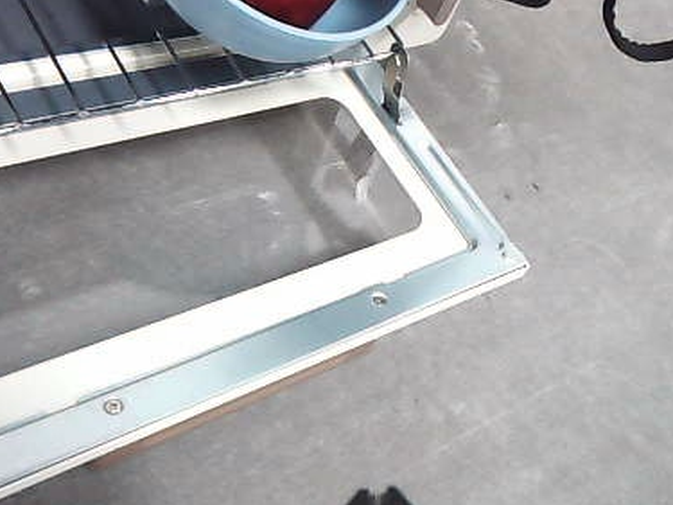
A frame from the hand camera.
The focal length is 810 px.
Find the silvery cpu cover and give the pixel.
No silvery cpu cover visible
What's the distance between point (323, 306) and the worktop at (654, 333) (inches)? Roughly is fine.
About 9 inches
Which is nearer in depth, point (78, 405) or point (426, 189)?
Point (78, 405)
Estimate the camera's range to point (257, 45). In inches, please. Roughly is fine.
About 13 inches
